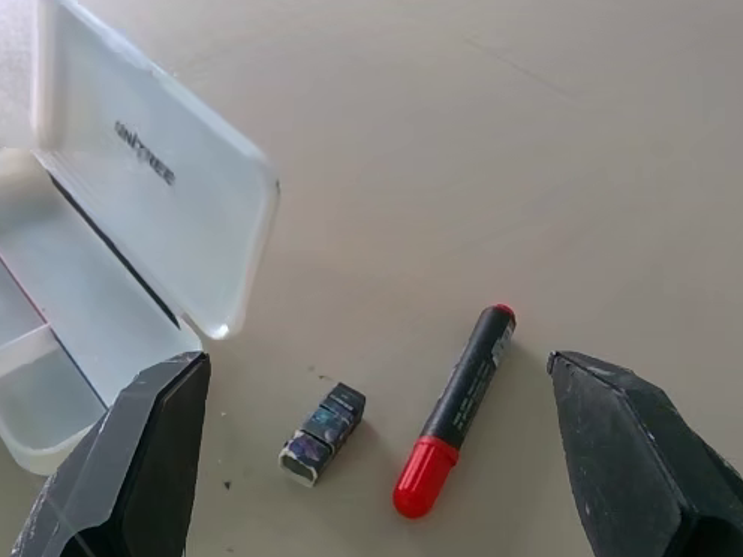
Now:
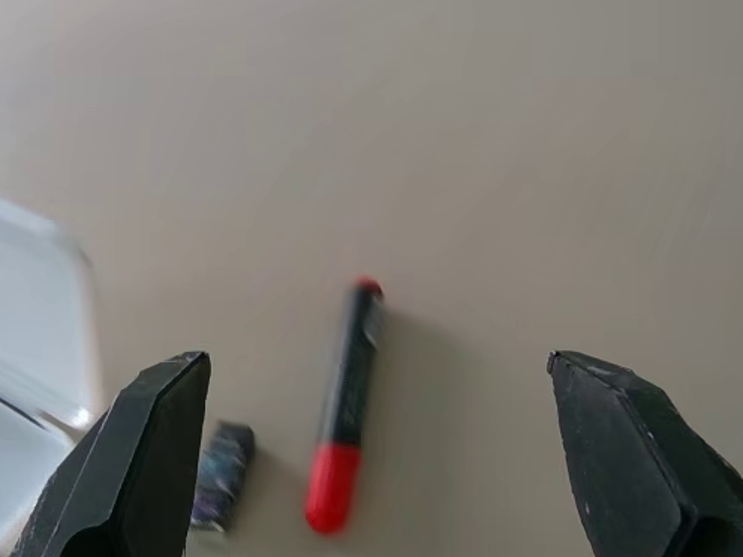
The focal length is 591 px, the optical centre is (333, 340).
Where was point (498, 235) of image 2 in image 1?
[639, 308]
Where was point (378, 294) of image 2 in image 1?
[511, 323]
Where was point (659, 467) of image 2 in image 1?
on the gripper
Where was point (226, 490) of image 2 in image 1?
[331, 444]
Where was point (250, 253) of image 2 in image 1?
[402, 243]
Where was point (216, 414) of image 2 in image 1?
[333, 375]
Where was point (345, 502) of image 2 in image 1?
[434, 495]
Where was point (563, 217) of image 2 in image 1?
[709, 313]
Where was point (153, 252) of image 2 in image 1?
[314, 211]
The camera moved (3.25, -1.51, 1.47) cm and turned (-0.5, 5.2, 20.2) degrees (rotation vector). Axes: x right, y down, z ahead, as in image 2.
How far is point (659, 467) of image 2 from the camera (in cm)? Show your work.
In image 1: it moves with the camera, so can't triangulate
Depth by eye ≈ 8.2 cm
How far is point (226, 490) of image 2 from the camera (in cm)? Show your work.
In image 1: (331, 444)
Lens distortion: small
Corrected for the turn = (331, 444) rotated by (0.5, -5.2, -20.2) degrees = (314, 443)
Disparity in x = 314 - 226 = 88 px
Pixels from centre = 314 - 333 = -19 px
Depth = (focal length × move right - pixels from centre × move ahead) / disparity = (591 × 3.25 - (-19) × 1.47) / 88 = (1920.75 - (-27.93)) / 88 = 1948.68 / 88 = 22.1 cm
